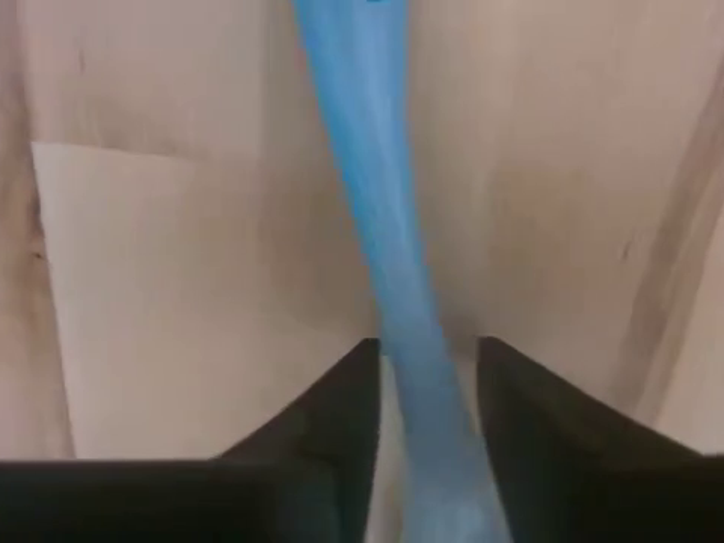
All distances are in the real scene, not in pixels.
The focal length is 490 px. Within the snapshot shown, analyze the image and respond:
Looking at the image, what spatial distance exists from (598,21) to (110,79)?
0.303ft

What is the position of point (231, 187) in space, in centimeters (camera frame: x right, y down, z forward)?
(-2.7, -1.7, 10.2)

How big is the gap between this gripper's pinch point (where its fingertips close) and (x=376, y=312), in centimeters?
1.6

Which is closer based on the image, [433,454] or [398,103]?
[398,103]

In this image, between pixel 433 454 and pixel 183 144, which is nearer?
pixel 183 144

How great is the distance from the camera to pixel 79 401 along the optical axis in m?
0.124

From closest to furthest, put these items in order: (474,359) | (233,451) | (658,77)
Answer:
(233,451) → (658,77) → (474,359)

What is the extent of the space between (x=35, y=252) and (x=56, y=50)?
43 millimetres

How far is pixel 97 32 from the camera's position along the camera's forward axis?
0.307ft

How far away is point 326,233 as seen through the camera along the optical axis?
0.104m

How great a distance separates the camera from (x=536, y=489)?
0.073 m

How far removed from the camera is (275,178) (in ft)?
0.331

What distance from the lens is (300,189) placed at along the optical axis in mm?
101

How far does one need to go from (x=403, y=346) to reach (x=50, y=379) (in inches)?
3.40

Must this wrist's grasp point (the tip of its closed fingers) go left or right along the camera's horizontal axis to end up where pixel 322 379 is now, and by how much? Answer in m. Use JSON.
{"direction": "left", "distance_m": 0.023}

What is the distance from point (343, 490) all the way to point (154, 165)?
0.076m

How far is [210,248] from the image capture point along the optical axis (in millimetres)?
107

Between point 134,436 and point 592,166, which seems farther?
point 134,436

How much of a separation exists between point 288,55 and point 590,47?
0.056 metres

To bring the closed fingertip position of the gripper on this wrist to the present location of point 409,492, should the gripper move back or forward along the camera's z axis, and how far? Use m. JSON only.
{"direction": "forward", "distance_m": 0.018}

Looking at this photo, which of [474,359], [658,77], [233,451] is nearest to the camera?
[233,451]

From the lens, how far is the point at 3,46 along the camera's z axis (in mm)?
96

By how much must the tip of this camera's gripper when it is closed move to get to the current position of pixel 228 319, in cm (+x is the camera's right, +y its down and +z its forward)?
(-4.6, -0.8, 0.5)

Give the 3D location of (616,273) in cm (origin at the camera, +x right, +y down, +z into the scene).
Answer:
(5.5, 0.0, 10.3)

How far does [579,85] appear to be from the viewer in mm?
91

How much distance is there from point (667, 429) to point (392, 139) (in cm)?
9.7

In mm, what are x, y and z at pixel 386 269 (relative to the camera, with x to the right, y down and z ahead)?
(5, 0, 105)
